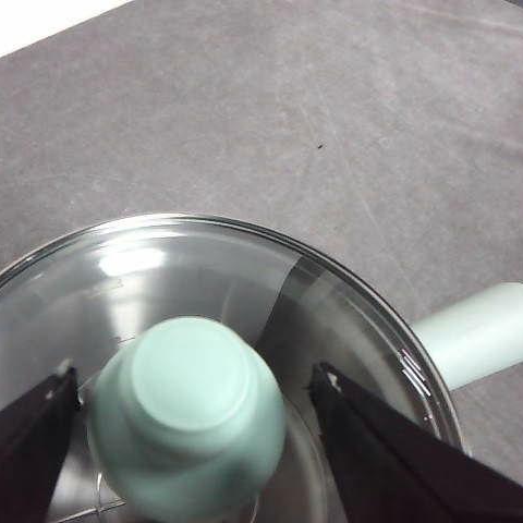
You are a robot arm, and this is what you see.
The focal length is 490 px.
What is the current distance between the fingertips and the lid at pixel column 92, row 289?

approximately 6 centimeters

